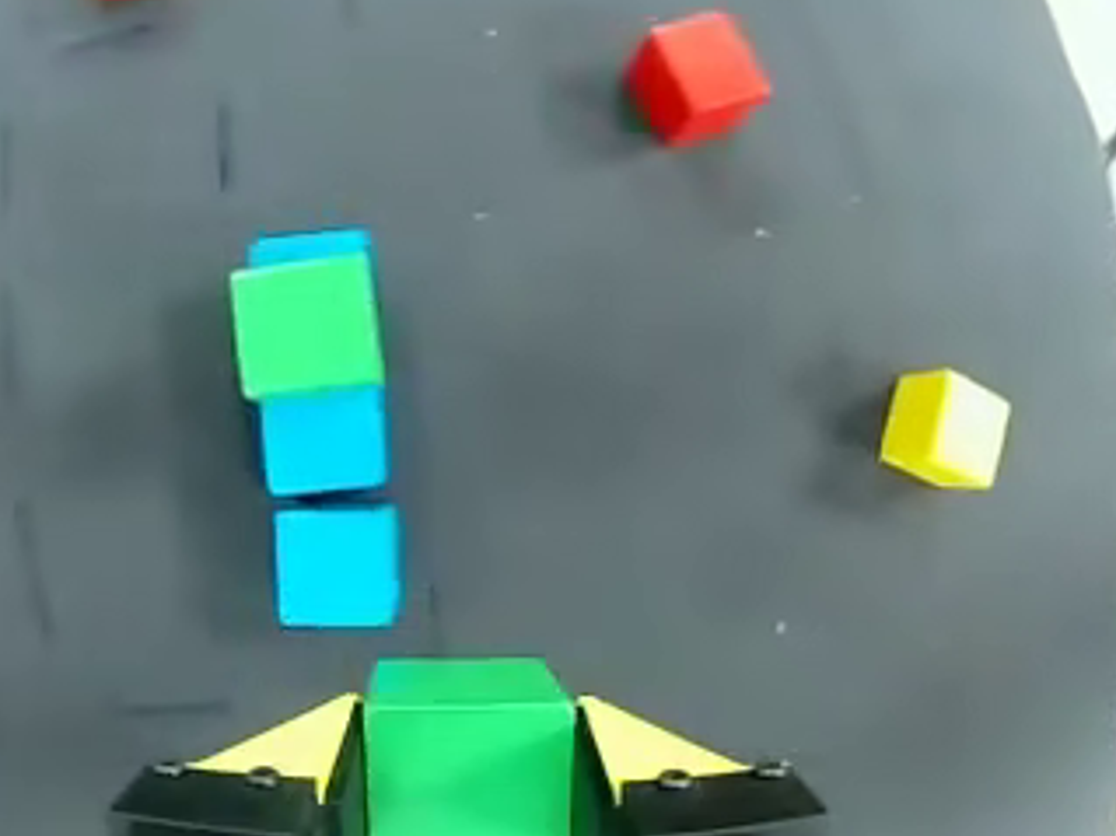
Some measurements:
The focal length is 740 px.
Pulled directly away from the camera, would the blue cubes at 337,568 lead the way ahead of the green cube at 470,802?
Yes
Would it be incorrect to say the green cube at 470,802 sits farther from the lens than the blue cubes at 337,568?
Yes
